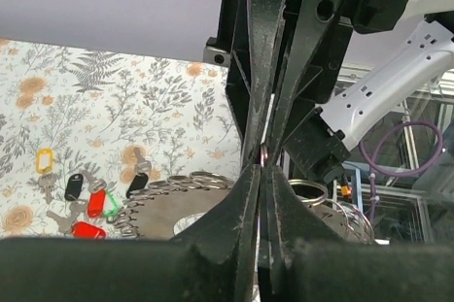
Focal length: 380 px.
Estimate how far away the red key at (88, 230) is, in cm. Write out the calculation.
True size ≈ 4.1 cm
Opposite edges: (72, 230), (102, 230)
Size in the image = 102 - 72 = 30 px
Distance from the camera = focal length × true size / size in the image = 380 × 4.1 / 30 = 51.9 cm
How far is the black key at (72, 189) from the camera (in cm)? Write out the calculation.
True size ≈ 4.2 cm
Opposite edges: (70, 200), (77, 173)
Size in the image = √((77 - 70)² + (200 - 173)²) = 28 px
Distance from the camera = focal length × true size / size in the image = 380 × 4.2 / 28 = 57.0 cm
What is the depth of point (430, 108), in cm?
76.6
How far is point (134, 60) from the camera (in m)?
0.770
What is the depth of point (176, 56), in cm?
83.7
